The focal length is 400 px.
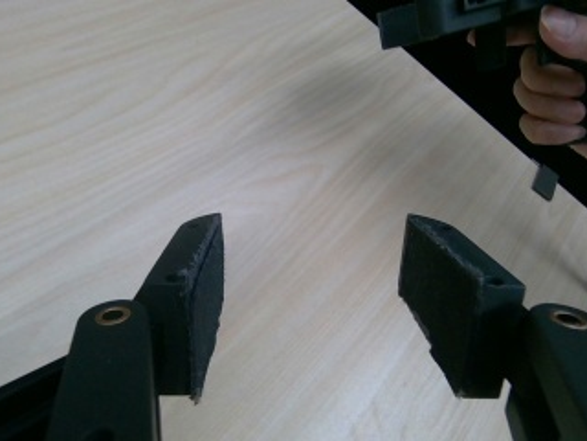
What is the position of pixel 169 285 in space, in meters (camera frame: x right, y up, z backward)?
(-0.022, -0.011, -0.069)

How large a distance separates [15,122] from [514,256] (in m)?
0.382

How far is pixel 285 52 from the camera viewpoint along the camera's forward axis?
0.369m

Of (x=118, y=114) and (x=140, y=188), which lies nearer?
(x=140, y=188)

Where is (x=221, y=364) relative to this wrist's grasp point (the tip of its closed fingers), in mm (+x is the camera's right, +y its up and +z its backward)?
(-45, -70, -100)

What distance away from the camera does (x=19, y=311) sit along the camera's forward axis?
19.2cm

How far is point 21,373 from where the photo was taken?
0.180 m

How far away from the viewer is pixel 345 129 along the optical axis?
34.4cm

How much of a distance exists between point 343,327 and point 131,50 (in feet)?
0.853

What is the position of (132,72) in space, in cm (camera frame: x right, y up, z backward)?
(-12.1, 11.1, -29.4)

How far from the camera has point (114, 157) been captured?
253mm

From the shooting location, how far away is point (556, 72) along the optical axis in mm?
244

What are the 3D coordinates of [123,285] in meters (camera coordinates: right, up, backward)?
(-0.094, -0.036, -0.216)

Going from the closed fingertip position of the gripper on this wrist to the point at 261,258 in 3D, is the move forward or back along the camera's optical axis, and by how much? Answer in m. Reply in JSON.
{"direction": "forward", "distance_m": 0.141}

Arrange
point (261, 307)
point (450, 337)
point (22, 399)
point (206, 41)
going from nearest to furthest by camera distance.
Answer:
point (22, 399) → point (450, 337) → point (261, 307) → point (206, 41)

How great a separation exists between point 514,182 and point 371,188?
0.166 meters

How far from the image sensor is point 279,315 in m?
0.240

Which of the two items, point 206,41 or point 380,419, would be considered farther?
point 206,41

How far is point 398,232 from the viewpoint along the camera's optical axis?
1.004 ft

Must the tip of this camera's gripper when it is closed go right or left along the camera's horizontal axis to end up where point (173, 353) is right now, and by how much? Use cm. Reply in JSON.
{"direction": "left", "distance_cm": 2.7}

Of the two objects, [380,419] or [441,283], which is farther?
[380,419]

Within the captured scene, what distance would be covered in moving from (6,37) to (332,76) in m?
0.261

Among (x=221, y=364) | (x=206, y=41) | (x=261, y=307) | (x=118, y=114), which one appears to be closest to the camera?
(x=221, y=364)

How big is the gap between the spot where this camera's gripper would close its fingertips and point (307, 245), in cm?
15.8

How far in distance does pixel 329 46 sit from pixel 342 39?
0.025m

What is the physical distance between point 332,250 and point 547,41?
0.169 m

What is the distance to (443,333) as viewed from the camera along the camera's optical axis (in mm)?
82
